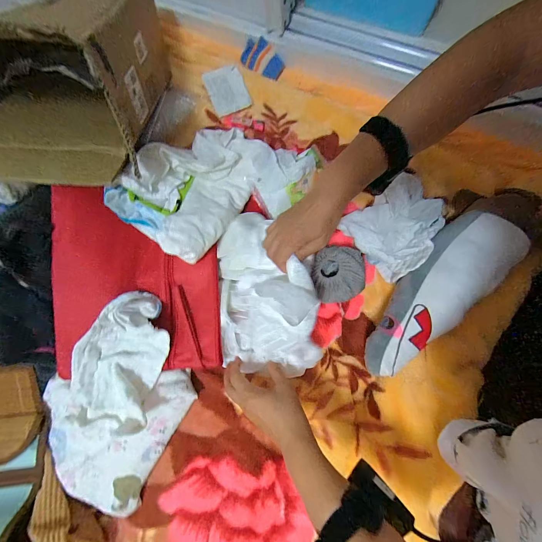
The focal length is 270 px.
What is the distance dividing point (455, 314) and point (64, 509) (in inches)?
24.46

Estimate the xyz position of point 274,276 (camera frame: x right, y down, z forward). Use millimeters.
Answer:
(5, 8, 392)

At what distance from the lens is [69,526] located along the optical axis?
379 millimetres

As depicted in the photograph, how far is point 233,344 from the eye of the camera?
41.1 cm

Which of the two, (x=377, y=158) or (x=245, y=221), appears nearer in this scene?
(x=377, y=158)

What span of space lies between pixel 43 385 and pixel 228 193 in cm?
43.7

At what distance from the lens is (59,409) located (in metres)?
0.429

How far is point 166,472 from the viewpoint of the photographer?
1.357 feet

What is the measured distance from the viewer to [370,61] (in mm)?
489

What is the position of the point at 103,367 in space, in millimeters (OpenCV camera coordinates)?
(-254, 145, 407)

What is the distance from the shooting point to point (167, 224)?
1.315ft

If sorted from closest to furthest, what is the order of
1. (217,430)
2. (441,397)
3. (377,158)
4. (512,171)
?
(377,158)
(441,397)
(217,430)
(512,171)

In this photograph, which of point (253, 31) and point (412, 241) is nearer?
point (412, 241)

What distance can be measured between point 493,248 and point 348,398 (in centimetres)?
30.2

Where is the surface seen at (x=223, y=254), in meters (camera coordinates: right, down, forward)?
(-0.078, -0.027, 0.438)

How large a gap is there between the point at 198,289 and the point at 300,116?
38.9cm

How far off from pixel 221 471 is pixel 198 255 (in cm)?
33.5

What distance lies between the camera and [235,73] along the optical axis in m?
0.549

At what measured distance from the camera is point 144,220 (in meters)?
0.441

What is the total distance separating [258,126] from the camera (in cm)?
52.4

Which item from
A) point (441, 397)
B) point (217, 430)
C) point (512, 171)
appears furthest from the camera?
point (512, 171)

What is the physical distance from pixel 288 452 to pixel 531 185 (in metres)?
0.613

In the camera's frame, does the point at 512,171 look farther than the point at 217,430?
Yes
